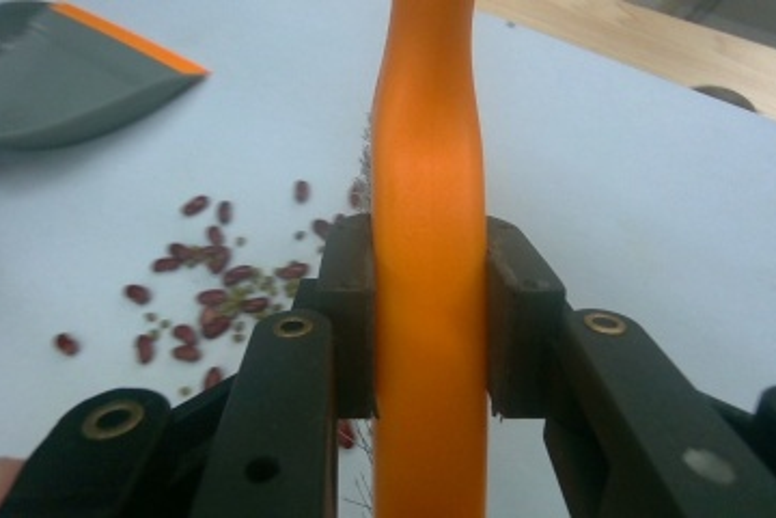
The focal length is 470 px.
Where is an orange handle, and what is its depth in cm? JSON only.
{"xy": [427, 173], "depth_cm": 7.4}
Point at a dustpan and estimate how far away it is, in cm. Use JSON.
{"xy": [44, 76], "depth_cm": 34.4}
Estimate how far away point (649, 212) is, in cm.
25.9
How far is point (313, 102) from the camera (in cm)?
31.9
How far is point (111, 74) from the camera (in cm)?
34.2
